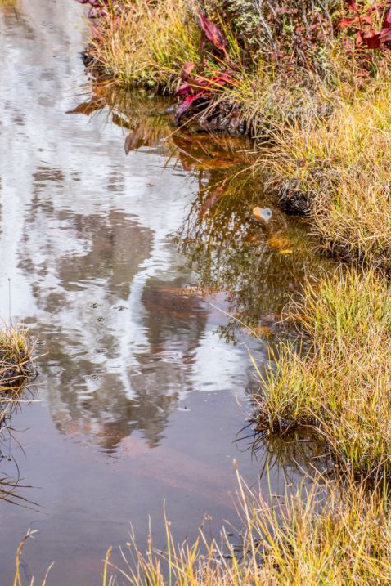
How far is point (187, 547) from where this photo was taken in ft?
8.93

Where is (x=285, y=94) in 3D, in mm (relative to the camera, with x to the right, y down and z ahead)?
(519, -1139, 5336)

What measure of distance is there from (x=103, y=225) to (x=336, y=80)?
1615 mm

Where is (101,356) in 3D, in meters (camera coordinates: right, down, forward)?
(-0.37, 0.25, 3.68)

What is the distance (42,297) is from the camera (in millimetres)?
4081

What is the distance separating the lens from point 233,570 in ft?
8.22

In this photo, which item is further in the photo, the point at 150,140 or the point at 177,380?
the point at 150,140

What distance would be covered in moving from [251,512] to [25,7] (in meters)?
5.95

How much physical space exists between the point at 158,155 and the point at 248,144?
546 mm

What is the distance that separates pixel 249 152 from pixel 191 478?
9.05ft

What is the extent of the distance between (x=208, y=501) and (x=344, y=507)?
0.44m

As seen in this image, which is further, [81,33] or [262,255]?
[81,33]

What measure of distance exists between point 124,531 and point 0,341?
1.07m

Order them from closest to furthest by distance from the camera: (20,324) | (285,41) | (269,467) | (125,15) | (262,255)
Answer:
1. (269,467)
2. (20,324)
3. (262,255)
4. (285,41)
5. (125,15)

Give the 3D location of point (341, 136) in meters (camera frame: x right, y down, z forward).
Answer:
(0.74, -0.80, 4.76)

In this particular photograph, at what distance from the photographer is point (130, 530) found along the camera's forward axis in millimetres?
2811

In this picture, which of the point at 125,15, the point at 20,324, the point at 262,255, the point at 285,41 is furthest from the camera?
the point at 125,15

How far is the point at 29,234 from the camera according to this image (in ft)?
14.9

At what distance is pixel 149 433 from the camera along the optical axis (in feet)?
10.7

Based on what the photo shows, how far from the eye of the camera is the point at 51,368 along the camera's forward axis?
142 inches

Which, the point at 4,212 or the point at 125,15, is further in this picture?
the point at 125,15

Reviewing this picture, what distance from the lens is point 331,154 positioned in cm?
471

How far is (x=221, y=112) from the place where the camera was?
18.9 ft
